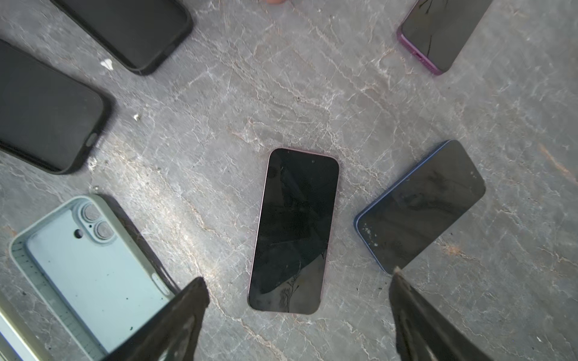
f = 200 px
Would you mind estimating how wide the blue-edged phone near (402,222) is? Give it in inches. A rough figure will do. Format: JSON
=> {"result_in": 3}
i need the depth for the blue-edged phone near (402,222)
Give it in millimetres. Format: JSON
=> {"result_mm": 214}
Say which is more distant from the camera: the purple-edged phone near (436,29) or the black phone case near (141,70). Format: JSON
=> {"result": "purple-edged phone"}
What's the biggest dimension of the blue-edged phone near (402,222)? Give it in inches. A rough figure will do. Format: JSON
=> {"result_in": 6}
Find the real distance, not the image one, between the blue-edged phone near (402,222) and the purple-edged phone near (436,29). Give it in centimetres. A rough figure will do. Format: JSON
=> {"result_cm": 20}
